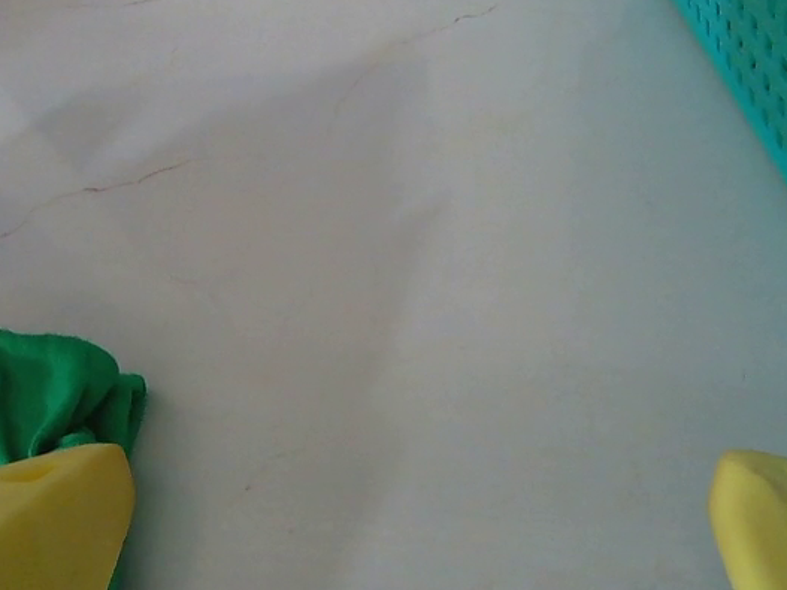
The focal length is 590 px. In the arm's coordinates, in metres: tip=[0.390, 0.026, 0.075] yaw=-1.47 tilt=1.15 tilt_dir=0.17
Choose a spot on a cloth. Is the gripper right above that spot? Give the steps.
Cloth: at (18, 395)
Where the gripper would land: (459, 565)
Gap right in the picture ≈ -0.115 m
Gap up in the picture ≈ 0.039 m
Picture right, in the arm's axes = (cos(yaw), sin(yaw)) = (cos(-1.47), sin(-1.47)) = (0.101, -0.995)
Picture up, in the arm's axes = (-sin(yaw), cos(yaw)) = (0.995, 0.101)
Move = gap right × picture right + gap up × picture up = -0.115 × (0.101, -0.995) + 0.039 × (0.995, 0.101) = (0.027, 0.118) m
Target = tip + move = (0.390, 0.026) + (0.027, 0.118) = (0.417, 0.144) m
Length of the move = √(0.027² + 0.118²) = 0.121 m
Lined up (within 0.02 m)? 0.121 ≥ 0.02, so no
